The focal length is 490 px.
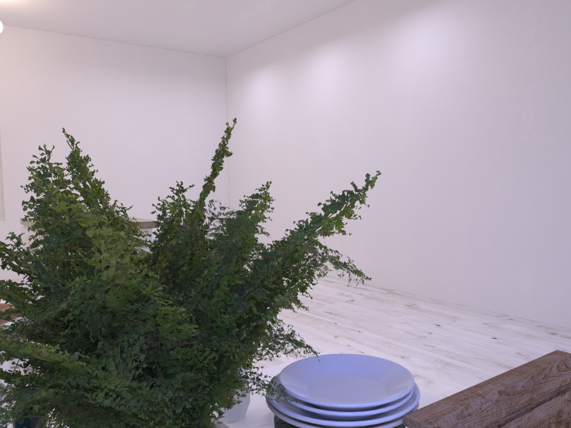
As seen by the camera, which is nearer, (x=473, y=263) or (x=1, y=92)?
(x=473, y=263)

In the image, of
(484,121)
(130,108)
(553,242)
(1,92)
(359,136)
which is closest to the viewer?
(553,242)

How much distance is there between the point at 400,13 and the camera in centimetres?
460

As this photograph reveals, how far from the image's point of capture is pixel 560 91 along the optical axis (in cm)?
348

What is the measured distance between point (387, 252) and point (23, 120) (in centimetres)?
442

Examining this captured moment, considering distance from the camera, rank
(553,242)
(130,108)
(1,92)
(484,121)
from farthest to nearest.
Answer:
1. (130,108)
2. (1,92)
3. (484,121)
4. (553,242)

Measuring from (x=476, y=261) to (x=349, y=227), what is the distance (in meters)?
1.54

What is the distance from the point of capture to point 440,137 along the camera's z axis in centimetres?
431

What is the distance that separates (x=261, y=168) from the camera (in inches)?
262

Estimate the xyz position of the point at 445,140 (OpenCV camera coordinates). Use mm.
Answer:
(1382, -634, 4277)

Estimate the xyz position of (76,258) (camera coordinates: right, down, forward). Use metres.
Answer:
(-0.21, 0.05, 0.51)

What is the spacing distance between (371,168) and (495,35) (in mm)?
1662

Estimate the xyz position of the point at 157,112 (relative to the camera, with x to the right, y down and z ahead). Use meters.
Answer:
(-1.74, -1.38, 6.72)

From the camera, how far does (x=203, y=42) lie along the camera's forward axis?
6.49 metres

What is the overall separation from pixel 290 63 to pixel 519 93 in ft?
9.83

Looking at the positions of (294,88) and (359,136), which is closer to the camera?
(359,136)

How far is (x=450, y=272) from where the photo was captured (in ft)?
14.1

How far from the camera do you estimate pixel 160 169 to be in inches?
267

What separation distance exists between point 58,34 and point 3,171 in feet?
5.84

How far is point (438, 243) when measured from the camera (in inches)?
173

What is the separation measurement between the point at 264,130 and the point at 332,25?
171 cm

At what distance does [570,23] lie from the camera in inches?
134
